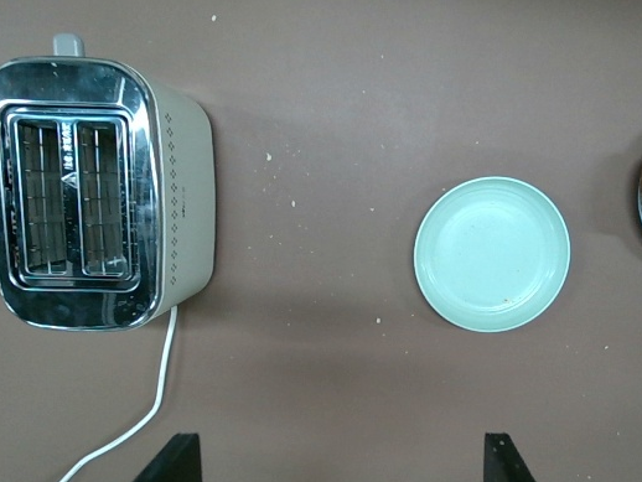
From the tips of the fingers, how far is it to the toaster at (x=99, y=154)? In cm, please.
40.9

